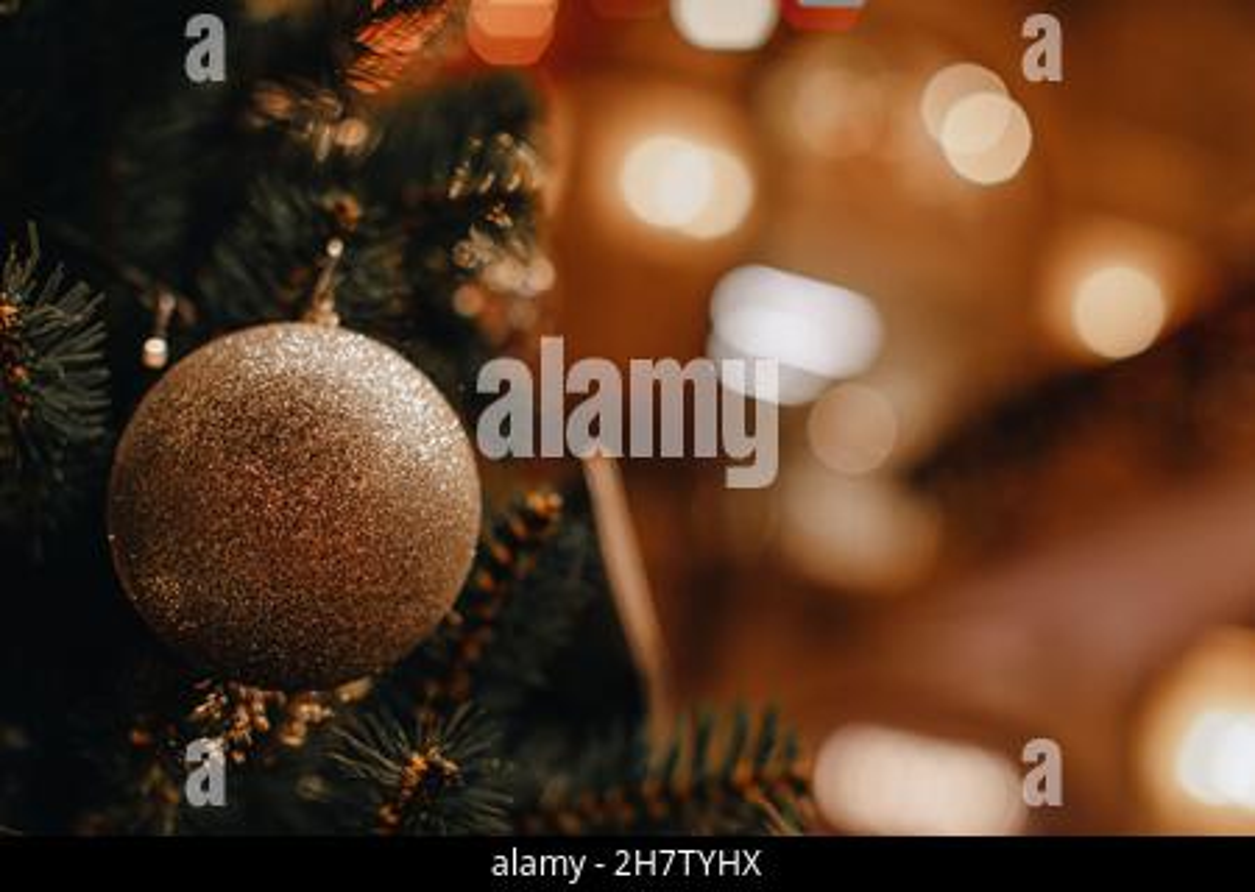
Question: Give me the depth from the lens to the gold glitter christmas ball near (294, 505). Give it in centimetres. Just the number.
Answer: 40.7

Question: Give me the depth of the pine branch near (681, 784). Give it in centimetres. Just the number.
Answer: 49.3

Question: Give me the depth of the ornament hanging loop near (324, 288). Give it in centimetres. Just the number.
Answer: 46.0

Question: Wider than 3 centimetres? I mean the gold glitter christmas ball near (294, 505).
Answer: yep

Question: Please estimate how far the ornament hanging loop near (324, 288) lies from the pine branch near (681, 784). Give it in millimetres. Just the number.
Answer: 150

